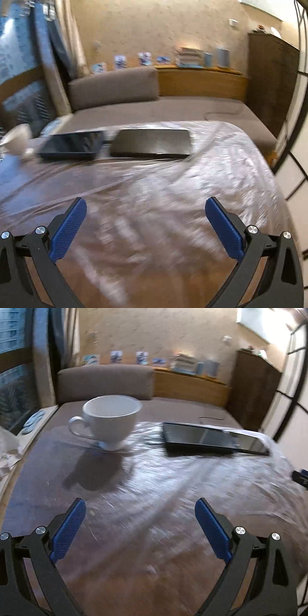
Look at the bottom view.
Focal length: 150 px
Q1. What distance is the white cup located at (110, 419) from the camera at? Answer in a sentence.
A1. It's roughly 169 millimetres from the lens.

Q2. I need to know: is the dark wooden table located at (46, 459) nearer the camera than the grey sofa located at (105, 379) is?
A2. Yes.

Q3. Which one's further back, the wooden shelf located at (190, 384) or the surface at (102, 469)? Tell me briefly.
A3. The wooden shelf located at (190, 384).

